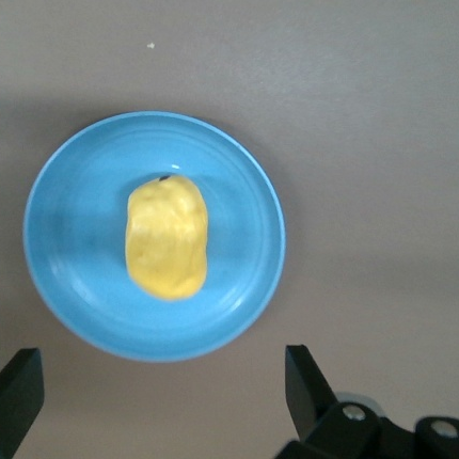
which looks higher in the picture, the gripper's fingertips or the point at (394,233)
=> the point at (394,233)
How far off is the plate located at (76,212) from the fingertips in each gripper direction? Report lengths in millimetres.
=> 77 to the left, 35 up, 164 forward
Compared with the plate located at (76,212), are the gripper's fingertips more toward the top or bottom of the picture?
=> bottom
